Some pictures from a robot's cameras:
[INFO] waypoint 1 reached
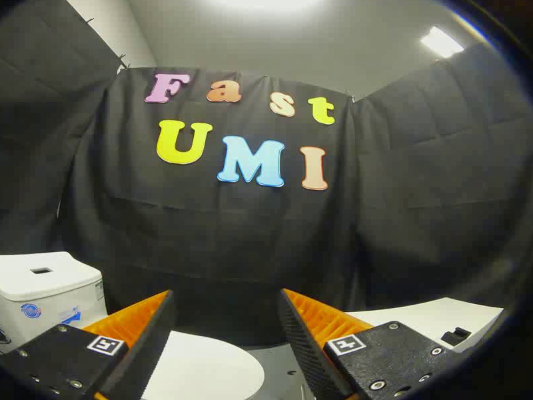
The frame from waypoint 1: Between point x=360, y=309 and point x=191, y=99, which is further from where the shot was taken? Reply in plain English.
My answer is point x=191, y=99.
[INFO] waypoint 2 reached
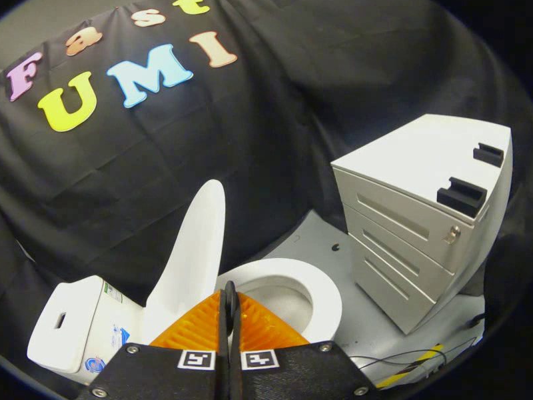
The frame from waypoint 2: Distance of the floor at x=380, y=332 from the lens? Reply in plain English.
Somewhere near 1.7 feet.
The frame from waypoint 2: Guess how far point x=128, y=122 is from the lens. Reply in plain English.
It's roughly 2.6 feet from the lens.
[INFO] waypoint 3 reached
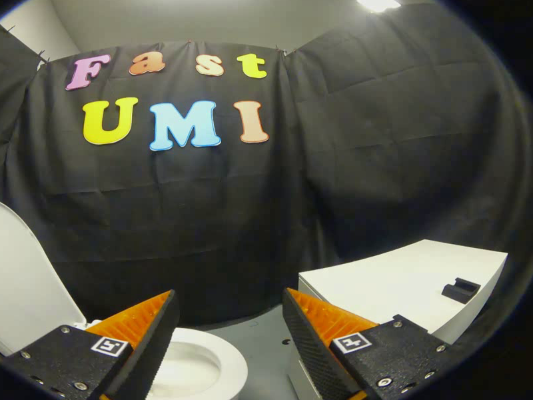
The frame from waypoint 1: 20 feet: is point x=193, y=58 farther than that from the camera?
no
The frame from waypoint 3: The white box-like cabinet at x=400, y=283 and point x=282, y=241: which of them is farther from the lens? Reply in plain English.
It would be point x=282, y=241.
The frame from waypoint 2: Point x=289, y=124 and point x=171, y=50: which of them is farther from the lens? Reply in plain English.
I'd go with point x=289, y=124.
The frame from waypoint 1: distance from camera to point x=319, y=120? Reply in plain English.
Roughly 4.8 feet.
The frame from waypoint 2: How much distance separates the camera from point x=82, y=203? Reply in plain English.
Close to 2.4 feet.
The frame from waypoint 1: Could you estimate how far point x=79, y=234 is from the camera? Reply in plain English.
2.7 feet.
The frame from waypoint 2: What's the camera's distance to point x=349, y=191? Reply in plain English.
The depth is 1.7 feet.
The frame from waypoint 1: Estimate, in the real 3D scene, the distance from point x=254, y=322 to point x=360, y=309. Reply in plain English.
Roughly 1.9 feet.
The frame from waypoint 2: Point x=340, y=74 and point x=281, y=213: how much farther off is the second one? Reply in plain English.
Point x=281, y=213 sits 1.5 feet further back.
